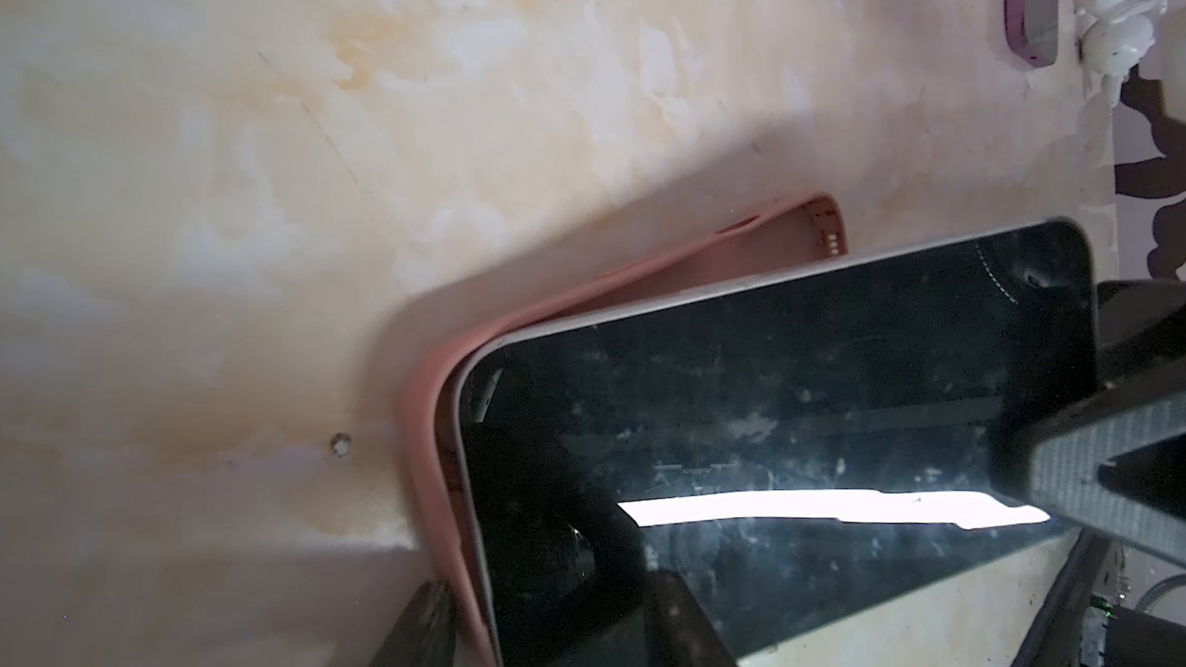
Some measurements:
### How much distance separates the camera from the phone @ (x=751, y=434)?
Its depth is about 10 cm.

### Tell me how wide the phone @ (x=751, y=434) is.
Something like 7 cm.

